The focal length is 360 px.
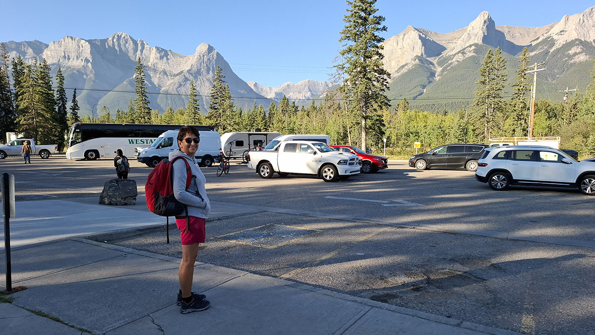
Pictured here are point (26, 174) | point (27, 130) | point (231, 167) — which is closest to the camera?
point (26, 174)

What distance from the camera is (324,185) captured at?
49.5ft

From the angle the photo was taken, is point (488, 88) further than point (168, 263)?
Yes

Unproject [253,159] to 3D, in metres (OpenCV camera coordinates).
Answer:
(-2.22, -0.43, 18.28)

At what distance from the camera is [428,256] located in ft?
18.6

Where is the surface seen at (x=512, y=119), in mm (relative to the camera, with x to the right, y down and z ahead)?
(39133, -8646, 65562)

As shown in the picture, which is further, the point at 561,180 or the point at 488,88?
the point at 488,88

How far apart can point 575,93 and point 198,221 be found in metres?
99.9

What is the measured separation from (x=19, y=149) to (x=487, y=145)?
42.9 meters

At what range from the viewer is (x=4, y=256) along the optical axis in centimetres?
522

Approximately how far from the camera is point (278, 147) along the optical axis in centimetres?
1772

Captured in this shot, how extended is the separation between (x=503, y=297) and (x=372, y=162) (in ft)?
55.5

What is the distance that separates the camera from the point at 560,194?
12.7 m

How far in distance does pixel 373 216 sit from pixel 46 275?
6674mm

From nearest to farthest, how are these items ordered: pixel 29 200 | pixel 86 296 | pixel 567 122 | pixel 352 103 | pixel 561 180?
1. pixel 86 296
2. pixel 29 200
3. pixel 561 180
4. pixel 352 103
5. pixel 567 122

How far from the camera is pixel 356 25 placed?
39531 mm

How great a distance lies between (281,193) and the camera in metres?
12.6

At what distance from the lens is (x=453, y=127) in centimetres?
7919

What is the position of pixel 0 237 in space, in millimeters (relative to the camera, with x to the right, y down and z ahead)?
(-5106, 1203, 6211)

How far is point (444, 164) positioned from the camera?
2269 cm

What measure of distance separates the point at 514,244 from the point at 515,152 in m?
8.54

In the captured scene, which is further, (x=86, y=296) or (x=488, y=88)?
(x=488, y=88)

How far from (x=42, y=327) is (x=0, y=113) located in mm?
73525
